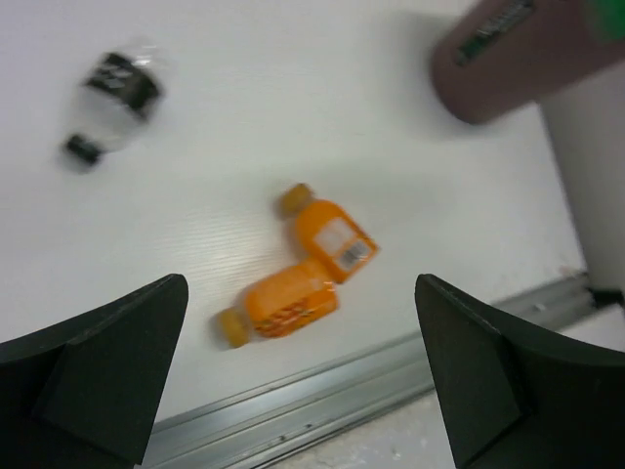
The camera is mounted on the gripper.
the orange bottle located at (291,298) side-to-side offset	1.7 centimetres left
lateral correction for the black cap	left
the orange bottle located at (291,298) depth value	36.7 centimetres
